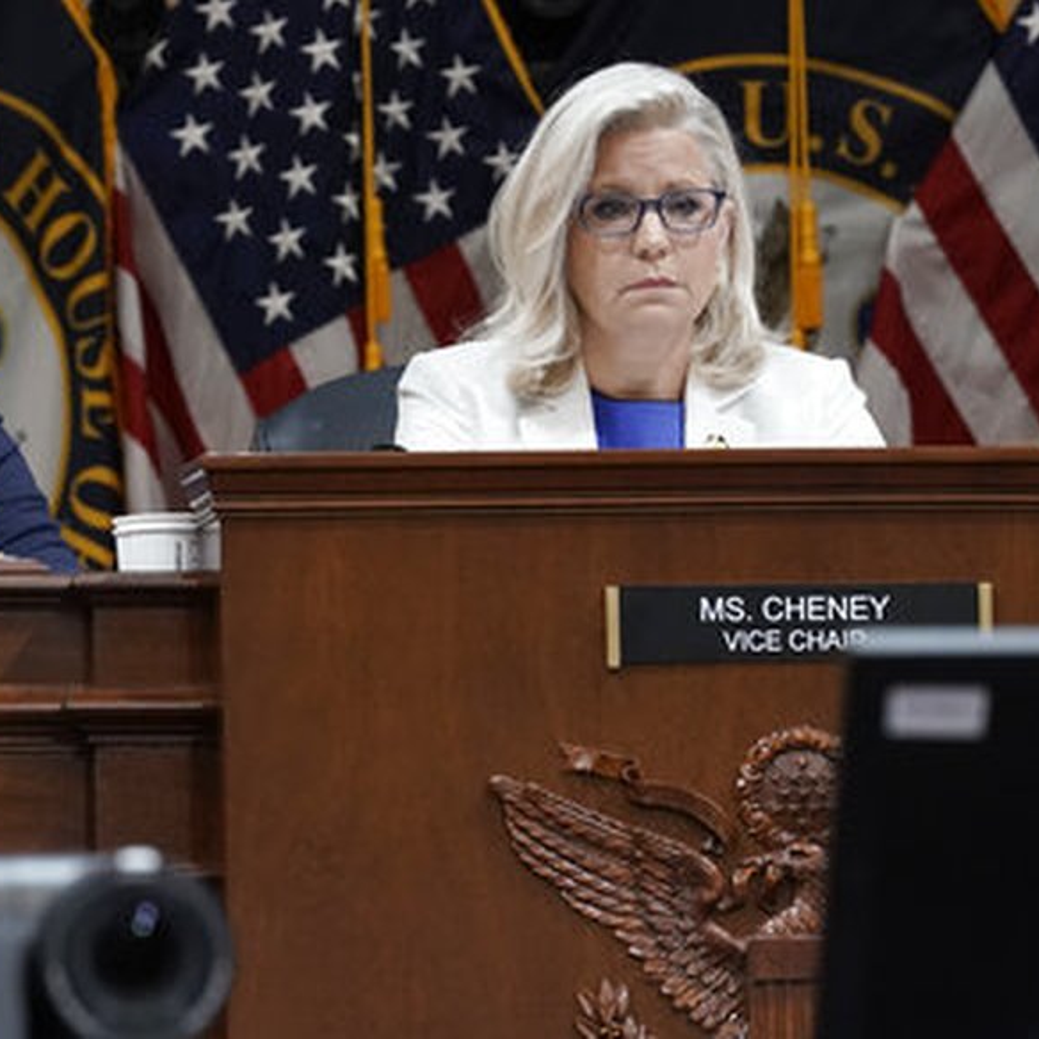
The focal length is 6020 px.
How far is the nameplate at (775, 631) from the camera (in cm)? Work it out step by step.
Edge pixels: (604, 628), (992, 623)
Physical size ≈ 37.7 cm
Apparent size = √((992 - 604)² + (628 - 623)²) = 388 px
Distance from the camera = focal length · physical size / apparent size = 6020 · 37.7 / 388 = 584.9 cm
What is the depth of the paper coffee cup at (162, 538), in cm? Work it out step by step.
Edge pixels: (113, 542), (199, 542)
Physical size ≈ 9.3 cm
Apparent size = 199 - 113 = 86 px
Distance from the camera = focal length · physical size / apparent size = 6020 · 9.3 / 86 = 651.0 cm
